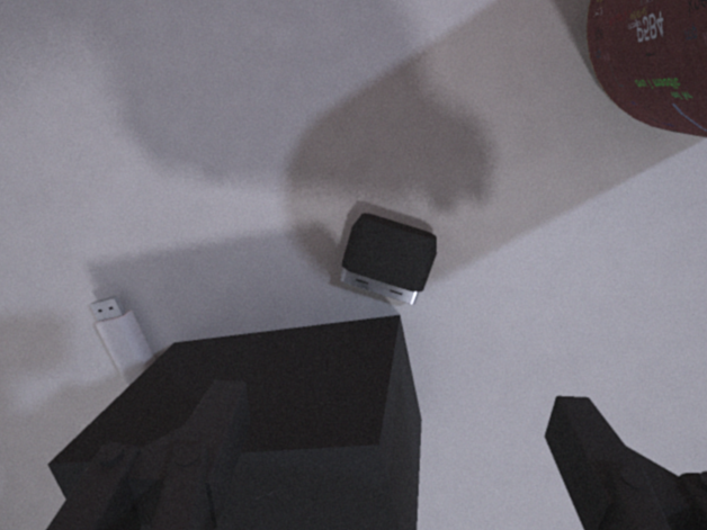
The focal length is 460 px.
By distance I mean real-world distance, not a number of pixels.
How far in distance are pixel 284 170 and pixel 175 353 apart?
0.322ft

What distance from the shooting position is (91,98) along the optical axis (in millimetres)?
188

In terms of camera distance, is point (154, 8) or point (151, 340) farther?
point (151, 340)

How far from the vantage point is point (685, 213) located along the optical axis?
0.544ft

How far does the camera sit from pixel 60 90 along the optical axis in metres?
0.189

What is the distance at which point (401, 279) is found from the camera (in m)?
0.182

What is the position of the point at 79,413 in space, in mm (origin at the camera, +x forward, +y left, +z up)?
(251, 148, -80)

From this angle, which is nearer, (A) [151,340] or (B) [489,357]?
(B) [489,357]

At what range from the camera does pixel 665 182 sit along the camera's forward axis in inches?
6.43

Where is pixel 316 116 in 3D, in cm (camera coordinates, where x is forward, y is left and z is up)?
(17.5, 1.4, 5.6)

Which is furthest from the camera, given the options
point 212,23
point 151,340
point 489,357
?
point 151,340

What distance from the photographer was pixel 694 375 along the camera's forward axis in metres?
0.186

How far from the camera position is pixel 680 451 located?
0.653 feet

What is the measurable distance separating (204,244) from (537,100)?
144 millimetres

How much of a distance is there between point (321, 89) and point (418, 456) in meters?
0.149

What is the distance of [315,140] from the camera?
7.03 inches

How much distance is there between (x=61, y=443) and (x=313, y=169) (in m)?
0.219
